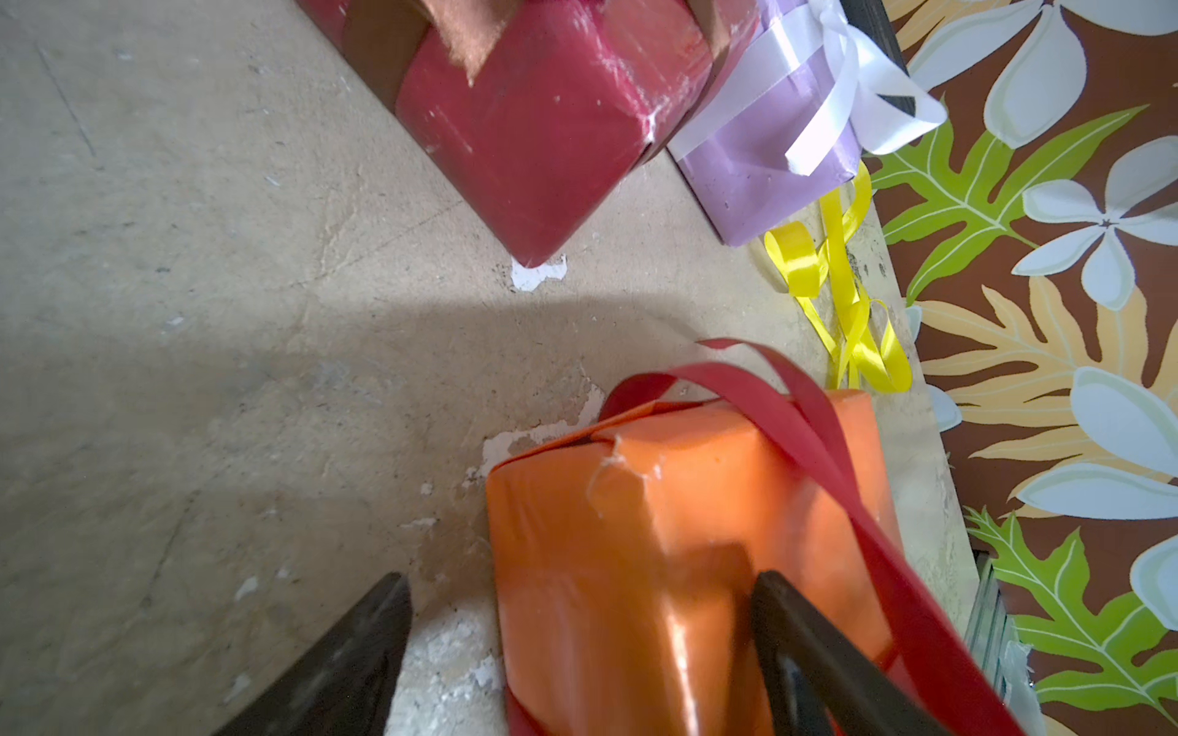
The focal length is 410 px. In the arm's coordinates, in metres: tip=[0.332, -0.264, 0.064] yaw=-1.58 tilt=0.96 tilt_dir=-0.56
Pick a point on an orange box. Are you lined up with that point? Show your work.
Orange box: at (644, 514)
Spot straight below the gripper: (586, 597)
Gap right in the image ≈ -0.004 m
Gap up in the image ≈ 0.017 m
Image right, in the arm's axes = (cos(yaw), sin(yaw)) = (cos(-1.58), sin(-1.58)) = (-0.009, -1.000)
Image up, in the arm's axes = (-sin(yaw), cos(yaw)) = (1.000, -0.009)
Move = gap right × image right + gap up × image up = -0.004 × (-0.009, -1.000) + 0.017 × (1.000, -0.009) = (0.017, 0.004) m
Target = tip + move = (0.332, -0.264) + (0.017, 0.004) = (0.349, -0.260) m
Distance to move = √(0.017² + 0.004²) = 0.017 m
Lined up (within 0.02 m)? 0.017 < 0.02, so yes
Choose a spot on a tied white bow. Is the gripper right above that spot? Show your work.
Tied white bow: at (816, 26)
Spot straight below the gripper: (586, 597)
Gap right in the image ≈ 0.116 m
Gap up in the image ≈ 0.230 m
Image right, in the arm's axes = (cos(yaw), sin(yaw)) = (cos(-1.58), sin(-1.58)) = (-0.009, -1.000)
Image up, in the arm's axes = (-sin(yaw), cos(yaw)) = (1.000, -0.009)
Move = gap right × image right + gap up × image up = 0.116 × (-0.009, -1.000) + 0.230 × (1.000, -0.009) = (0.229, -0.118) m
Target = tip + move = (0.332, -0.264) + (0.229, -0.118) = (0.561, -0.382) m
Distance to move = √(0.229² + (-0.118)²) = 0.258 m
Lined up (within 0.02 m)? 0.258 ≥ 0.02, so no
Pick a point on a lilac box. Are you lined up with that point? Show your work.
Lilac box: at (750, 192)
Spot straight below the gripper: (586, 597)
Gap right in the image ≈ 0.131 m
Gap up in the image ≈ 0.178 m
Image right, in the arm's axes = (cos(yaw), sin(yaw)) = (cos(-1.58), sin(-1.58)) = (-0.009, -1.000)
Image up, in the arm's axes = (-sin(yaw), cos(yaw)) = (1.000, -0.009)
Move = gap right × image right + gap up × image up = 0.131 × (-0.009, -1.000) + 0.178 × (1.000, -0.009) = (0.177, -0.133) m
Target = tip + move = (0.332, -0.264) + (0.177, -0.133) = (0.509, -0.397) m
Distance to move = √(0.177² + (-0.133)²) = 0.221 m
Lined up (within 0.02 m)? 0.221 ≥ 0.02, so no
